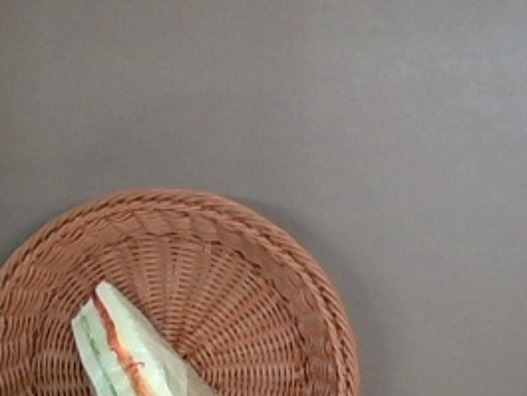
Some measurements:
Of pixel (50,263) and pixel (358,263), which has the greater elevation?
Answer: pixel (50,263)
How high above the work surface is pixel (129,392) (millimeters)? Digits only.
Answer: 98
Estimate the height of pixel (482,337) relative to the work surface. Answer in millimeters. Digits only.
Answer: 0
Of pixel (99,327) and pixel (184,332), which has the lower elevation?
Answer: pixel (184,332)
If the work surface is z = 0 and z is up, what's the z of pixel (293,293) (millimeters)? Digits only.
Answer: 30
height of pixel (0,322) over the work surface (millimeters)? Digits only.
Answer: 45
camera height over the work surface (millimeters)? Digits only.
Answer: 617
